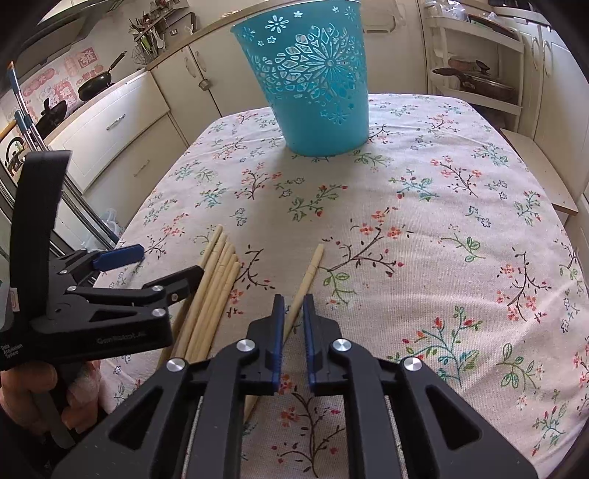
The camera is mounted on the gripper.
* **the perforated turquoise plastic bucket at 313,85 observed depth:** 155 mm.
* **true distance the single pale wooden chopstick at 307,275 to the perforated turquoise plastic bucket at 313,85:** 154 mm.
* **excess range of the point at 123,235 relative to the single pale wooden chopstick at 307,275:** 99 mm.
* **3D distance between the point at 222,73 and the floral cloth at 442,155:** 1174 mm.
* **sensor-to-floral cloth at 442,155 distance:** 178 mm.
